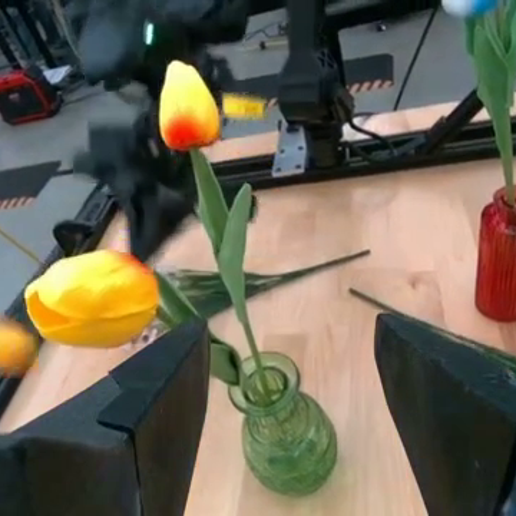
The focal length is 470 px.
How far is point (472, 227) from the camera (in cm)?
55.5
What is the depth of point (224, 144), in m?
0.864
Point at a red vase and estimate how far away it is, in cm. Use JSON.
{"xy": [513, 224], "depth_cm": 38.8}
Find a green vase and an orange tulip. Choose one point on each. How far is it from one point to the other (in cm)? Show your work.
Green vase: pixel (288, 429), depth ≈ 33.6 cm
Orange tulip: pixel (189, 112), depth ≈ 24.4 cm
Difference in the image plane ≈ 20.8 cm
Depth difference = 33.6 - 24.4 = 9.2 cm
Distance = sqrt(difference in the image plane^2 + depth difference^2) = sqrt(20.8^2 + 9.2^2) = 22.7 cm
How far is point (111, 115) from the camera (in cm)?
347.7
